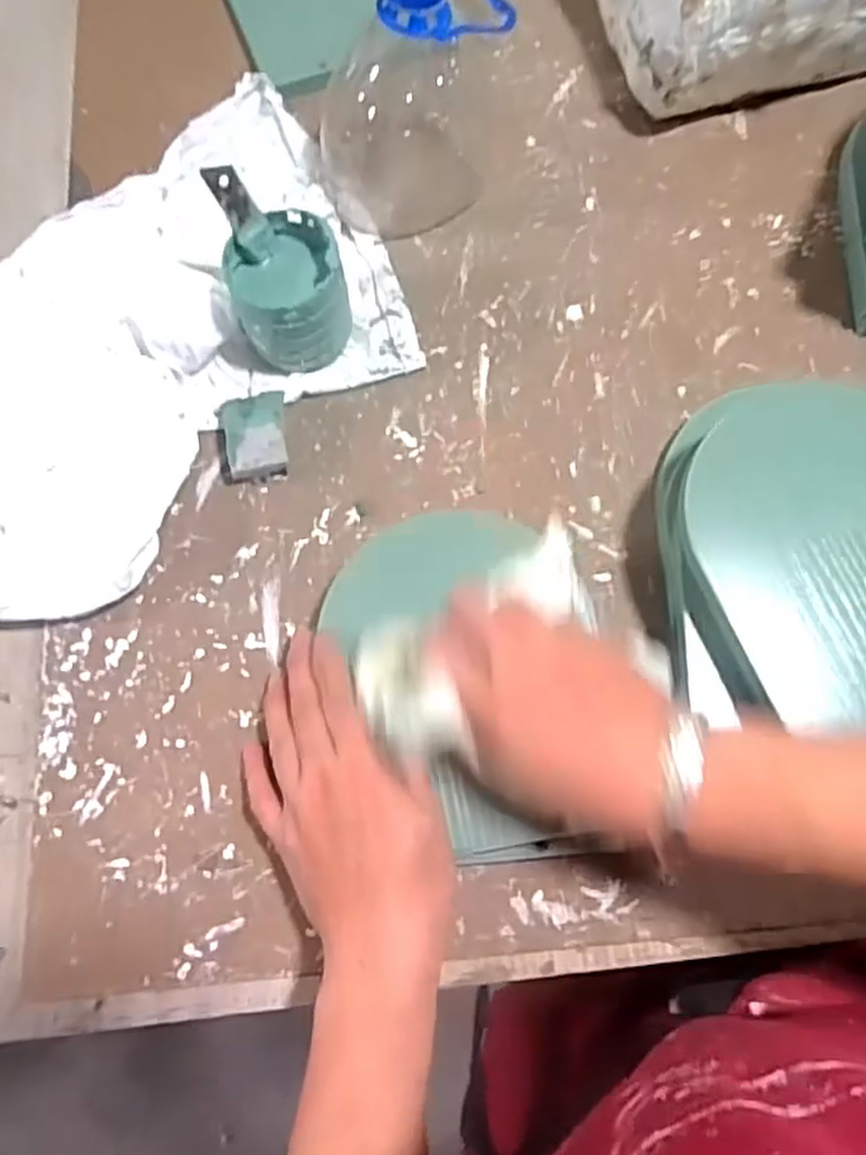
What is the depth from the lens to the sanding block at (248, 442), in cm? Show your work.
Edge pixels: (252, 396), (252, 480)
Actual size parallel to the image plane ≈ 4.8 cm
Size in the image = 480 - 396 = 84 px
Focal length ≈ 760 px
Depth = focal length × actual size / size in the image = 760 × 4.8 / 84 = 43.4 cm
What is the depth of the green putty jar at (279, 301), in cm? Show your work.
Edge pixels: (286, 210), (286, 374)
Actual size parallel to the image plane ≈ 9.4 cm
Size in the image = 374 - 210 = 164 px
Depth = focal length × actual size / size in the image = 760 × 9.4 / 164 = 43.6 cm
